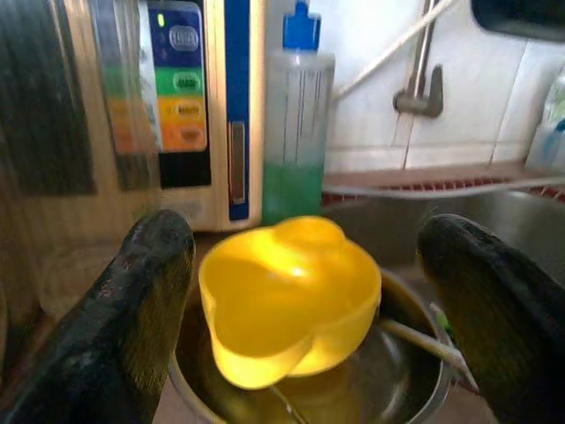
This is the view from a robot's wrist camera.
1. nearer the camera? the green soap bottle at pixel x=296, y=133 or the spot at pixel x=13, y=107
The spot at pixel x=13, y=107 is nearer the lens.
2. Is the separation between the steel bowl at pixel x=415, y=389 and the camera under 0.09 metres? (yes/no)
no
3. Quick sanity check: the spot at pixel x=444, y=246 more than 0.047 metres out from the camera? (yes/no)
yes
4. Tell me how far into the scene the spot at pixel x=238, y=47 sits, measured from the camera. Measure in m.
Estimated at 0.262 metres.
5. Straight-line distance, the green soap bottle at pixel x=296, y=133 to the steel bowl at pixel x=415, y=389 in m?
Estimated: 0.204 metres.
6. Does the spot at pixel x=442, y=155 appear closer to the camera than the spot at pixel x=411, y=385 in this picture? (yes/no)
no
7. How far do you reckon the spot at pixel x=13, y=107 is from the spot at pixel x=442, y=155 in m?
roughly 0.596 metres
